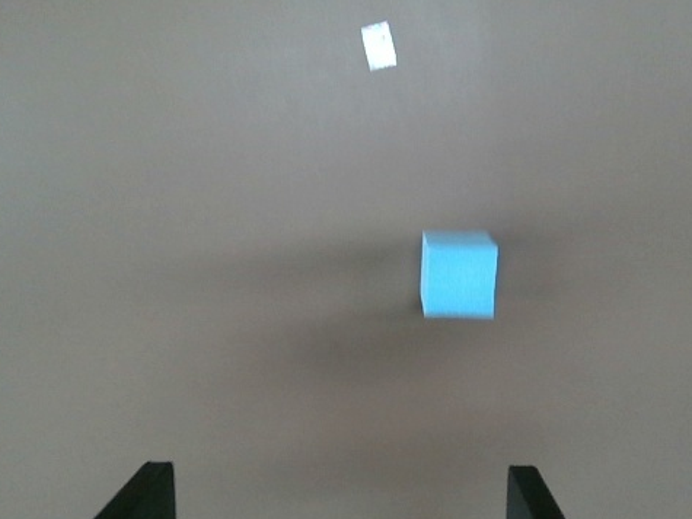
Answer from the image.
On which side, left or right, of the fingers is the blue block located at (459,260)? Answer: That's right.
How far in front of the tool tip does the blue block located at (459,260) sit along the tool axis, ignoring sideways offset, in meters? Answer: Close to 0.304 meters.
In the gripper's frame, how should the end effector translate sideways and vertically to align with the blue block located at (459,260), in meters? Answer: It's 0.076 meters right and 0.038 meters up.
